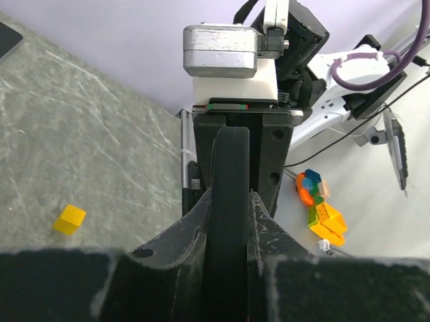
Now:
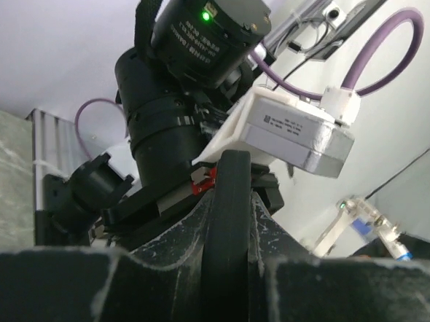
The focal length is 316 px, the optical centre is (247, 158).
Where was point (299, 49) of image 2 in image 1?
[424, 65]
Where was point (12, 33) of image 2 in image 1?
[178, 49]
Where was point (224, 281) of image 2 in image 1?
on the gripper
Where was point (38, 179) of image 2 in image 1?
[185, 163]
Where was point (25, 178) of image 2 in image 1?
[176, 161]
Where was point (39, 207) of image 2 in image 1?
[185, 185]
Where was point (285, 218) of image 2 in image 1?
[383, 240]
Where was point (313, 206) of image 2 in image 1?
[416, 232]
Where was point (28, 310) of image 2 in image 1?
on the gripper
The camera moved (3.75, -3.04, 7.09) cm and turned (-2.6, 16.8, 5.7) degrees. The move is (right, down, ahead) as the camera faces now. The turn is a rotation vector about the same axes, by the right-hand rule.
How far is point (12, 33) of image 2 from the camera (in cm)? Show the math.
Match in image 1: (178, 49)
Lens distortion: too large to triangulate
Estimated depth ≈ 54.1 cm
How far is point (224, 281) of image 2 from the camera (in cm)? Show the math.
Match in image 1: it moves with the camera, so can't triangulate
Estimated depth ≈ 7.9 cm
